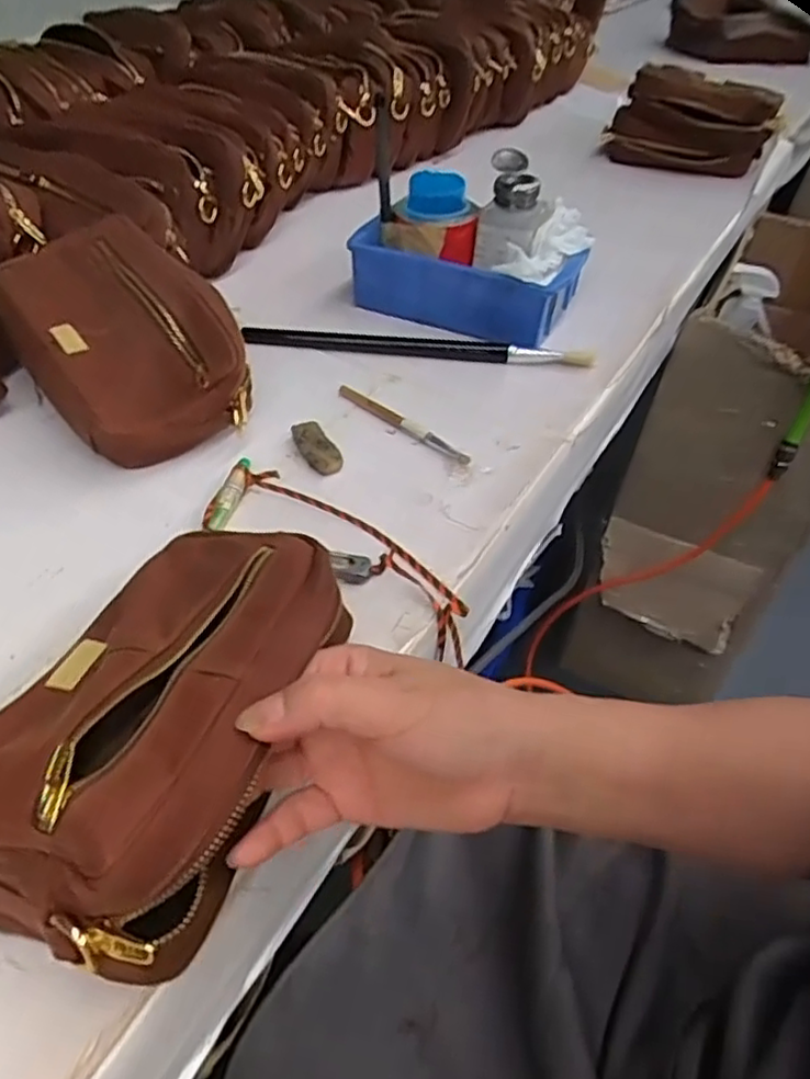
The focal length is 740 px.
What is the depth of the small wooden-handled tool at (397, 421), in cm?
55.4
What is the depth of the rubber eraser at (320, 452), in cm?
52.6
